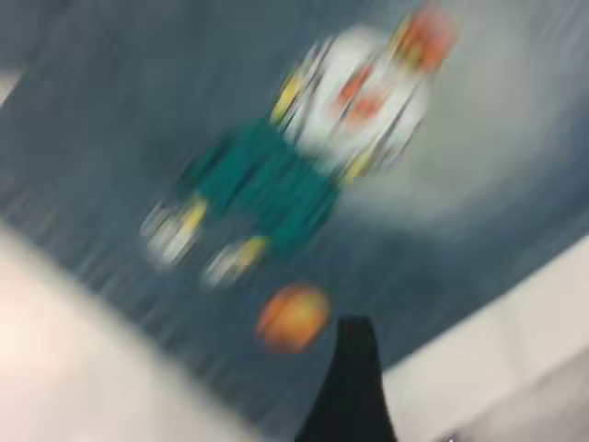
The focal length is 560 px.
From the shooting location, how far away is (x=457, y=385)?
8.22 inches

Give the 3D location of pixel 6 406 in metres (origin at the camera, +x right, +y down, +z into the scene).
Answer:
(-0.105, 0.064, 0.203)

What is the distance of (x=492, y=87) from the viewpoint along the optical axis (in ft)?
0.652

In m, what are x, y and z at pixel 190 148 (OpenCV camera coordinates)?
(-0.038, -0.027, 0.195)

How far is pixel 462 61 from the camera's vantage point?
19.7 centimetres

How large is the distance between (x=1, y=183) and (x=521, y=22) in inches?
7.34

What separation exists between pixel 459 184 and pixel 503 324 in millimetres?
54

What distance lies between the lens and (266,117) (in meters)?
0.195

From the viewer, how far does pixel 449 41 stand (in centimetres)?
19.6

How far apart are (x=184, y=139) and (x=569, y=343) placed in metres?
0.158

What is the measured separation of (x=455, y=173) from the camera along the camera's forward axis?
0.660 ft

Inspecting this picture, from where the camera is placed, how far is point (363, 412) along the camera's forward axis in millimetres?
88

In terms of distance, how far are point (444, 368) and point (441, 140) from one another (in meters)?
0.083

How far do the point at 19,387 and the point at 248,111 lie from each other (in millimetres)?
127

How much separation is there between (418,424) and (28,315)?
5.74 inches

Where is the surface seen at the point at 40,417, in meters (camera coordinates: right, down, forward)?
(-0.093, 0.068, 0.203)

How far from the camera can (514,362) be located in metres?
0.209

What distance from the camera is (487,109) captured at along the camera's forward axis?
0.199 metres
